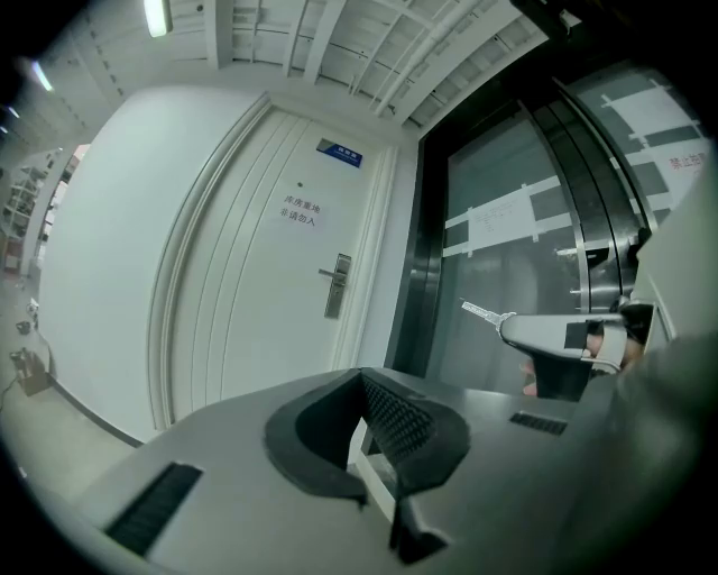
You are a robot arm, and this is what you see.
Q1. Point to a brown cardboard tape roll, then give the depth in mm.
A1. can't see any brown cardboard tape roll

Q2. How far off is the paper sign located at <300, 211> from whoever took this picture? No need to be exact.
A2. 796 mm

